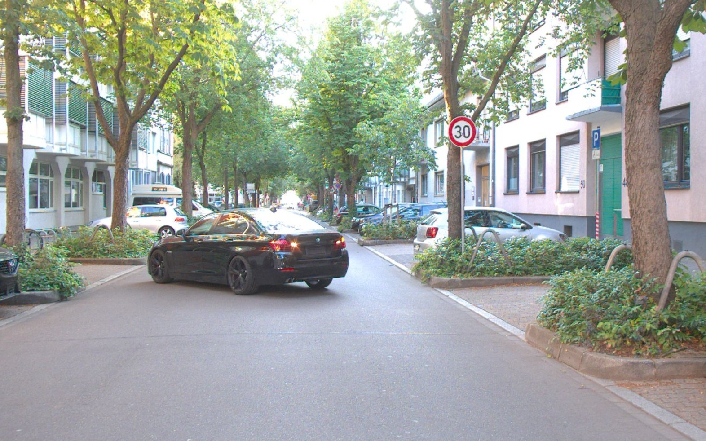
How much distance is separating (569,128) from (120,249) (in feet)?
48.8

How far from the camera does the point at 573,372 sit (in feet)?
22.7

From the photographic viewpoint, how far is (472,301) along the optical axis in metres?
11.8

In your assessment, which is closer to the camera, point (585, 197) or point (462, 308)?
point (462, 308)

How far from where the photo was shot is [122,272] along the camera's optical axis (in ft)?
57.5

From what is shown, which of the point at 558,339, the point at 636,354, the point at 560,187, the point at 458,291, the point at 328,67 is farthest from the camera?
the point at 328,67

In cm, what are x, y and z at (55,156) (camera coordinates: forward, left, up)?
(3206, 1287, 268)

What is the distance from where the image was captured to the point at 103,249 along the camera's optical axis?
19438 millimetres

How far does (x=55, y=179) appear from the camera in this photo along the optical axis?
33799mm

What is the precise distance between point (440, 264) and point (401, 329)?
18.8 ft

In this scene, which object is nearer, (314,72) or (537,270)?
(537,270)

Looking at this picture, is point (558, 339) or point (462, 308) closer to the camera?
point (558, 339)

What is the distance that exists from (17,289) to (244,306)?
129 inches

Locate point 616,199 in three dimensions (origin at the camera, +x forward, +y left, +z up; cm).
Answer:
(2146, -793, 59)

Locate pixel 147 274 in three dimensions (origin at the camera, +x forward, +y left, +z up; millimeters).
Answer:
(17033, 4745, -1177)

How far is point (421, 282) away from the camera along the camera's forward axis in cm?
1501

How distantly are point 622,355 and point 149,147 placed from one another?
170 ft

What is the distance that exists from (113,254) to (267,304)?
955 centimetres

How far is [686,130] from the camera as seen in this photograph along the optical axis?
57.3 ft

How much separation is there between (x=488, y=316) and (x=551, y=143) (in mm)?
17132

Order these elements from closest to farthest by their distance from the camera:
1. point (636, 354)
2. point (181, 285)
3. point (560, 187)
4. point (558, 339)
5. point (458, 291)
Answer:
point (636, 354) < point (558, 339) < point (458, 291) < point (181, 285) < point (560, 187)

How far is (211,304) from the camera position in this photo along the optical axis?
11.4m

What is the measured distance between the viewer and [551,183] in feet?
85.6
